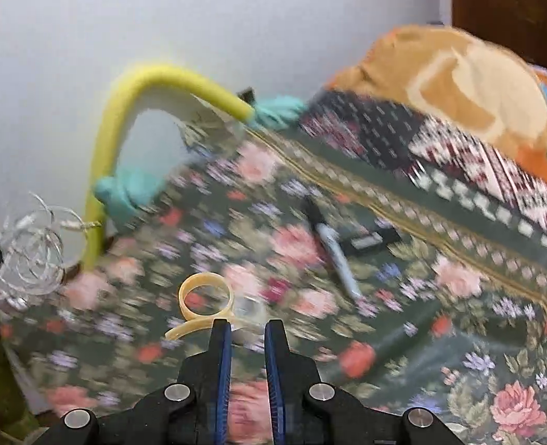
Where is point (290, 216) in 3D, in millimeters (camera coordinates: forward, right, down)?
(341, 18, -6)

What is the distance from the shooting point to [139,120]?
0.861 m

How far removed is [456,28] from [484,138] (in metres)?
2.442

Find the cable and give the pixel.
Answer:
(34, 262)

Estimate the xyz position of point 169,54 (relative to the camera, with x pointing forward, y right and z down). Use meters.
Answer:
(0.835, -0.295, -0.510)

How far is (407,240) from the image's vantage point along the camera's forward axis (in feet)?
1.032

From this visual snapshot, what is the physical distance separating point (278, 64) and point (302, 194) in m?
0.964

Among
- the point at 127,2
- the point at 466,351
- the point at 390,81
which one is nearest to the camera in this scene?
the point at 466,351

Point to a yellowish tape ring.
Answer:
(205, 295)

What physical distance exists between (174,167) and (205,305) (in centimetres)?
84.4

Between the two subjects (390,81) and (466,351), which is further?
(390,81)

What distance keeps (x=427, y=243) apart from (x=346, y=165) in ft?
0.489

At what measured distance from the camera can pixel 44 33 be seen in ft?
1.799

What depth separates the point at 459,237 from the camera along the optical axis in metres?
0.299

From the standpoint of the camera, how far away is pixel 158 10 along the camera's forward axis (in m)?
0.737

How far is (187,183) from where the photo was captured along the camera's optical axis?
39.6cm

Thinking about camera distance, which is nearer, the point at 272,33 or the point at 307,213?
the point at 307,213

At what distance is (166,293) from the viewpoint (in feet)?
0.928

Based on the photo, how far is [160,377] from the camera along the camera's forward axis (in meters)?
0.222
